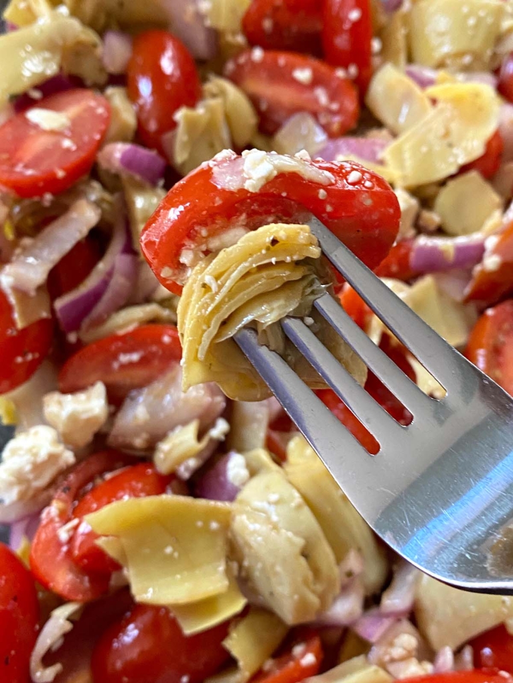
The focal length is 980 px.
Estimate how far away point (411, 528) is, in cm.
11.3
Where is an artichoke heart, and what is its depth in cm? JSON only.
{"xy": [257, 302], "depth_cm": 12.4}
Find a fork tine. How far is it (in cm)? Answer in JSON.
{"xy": [391, 310], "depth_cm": 12.1}
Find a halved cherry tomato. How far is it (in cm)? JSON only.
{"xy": [264, 207], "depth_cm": 12.5}
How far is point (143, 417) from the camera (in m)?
0.184
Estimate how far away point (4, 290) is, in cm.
18.1
